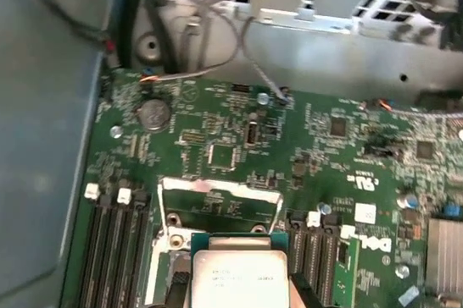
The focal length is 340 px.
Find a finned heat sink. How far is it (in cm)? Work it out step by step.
Location: (458, 252)
Endpoints: (455, 296), (459, 222)
Size in pixels = sqrt((459 - 455)^2 + (296 - 222)^2) = 74 px
Real size: about 4.5 cm
Distance = focal length * real size / size in pixels = 340 * 4.5 / 74 = 20.7 cm
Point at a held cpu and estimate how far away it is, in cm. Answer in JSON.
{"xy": [237, 286], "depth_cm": 14.6}
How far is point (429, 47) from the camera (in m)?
0.244
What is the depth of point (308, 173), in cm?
22.0
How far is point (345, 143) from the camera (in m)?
0.222
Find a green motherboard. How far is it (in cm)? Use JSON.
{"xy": [326, 138], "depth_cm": 22.2}
